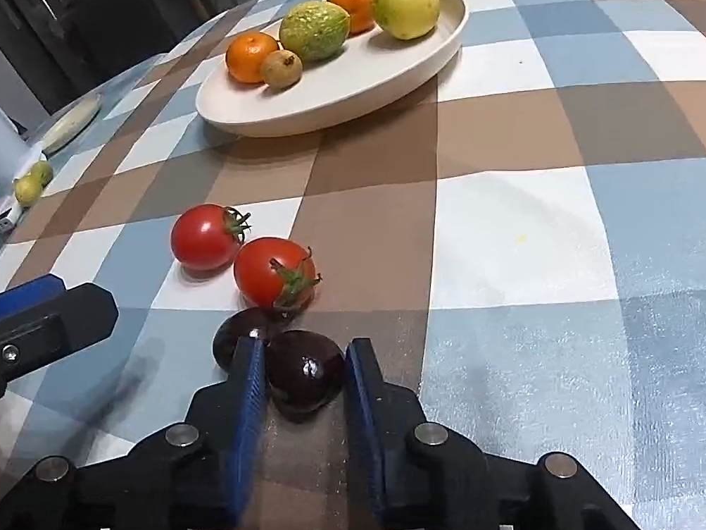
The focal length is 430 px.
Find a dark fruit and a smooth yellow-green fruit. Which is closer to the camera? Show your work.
Dark fruit: at (303, 363), depth ~ 12.5 cm
Smooth yellow-green fruit: at (405, 3), depth ~ 24.1 cm
Depths: 12.5 < 24.1
Closer: dark fruit
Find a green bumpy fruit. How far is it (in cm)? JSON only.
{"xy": [315, 29], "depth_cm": 27.1}
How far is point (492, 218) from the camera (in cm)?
15.3
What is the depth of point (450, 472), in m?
0.066
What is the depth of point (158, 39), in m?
1.929
